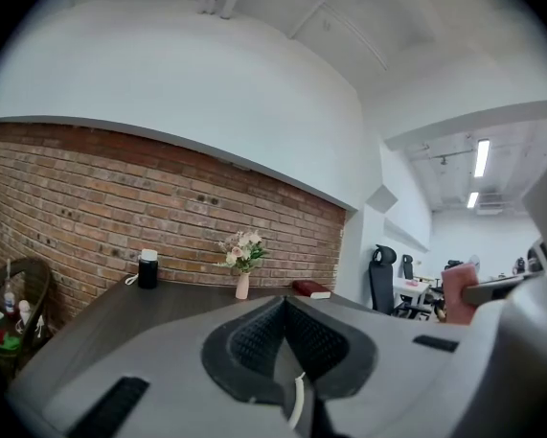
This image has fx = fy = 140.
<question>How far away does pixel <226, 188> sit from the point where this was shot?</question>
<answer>76.9 cm</answer>
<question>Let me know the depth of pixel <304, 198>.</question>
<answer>101.0 cm</answer>
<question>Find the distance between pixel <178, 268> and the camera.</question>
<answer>63.5 cm</answer>
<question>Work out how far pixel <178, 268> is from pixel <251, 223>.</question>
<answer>45.7 cm</answer>
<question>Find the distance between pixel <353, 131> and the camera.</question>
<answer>115.2 cm</answer>
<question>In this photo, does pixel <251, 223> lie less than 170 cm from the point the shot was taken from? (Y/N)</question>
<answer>Y</answer>
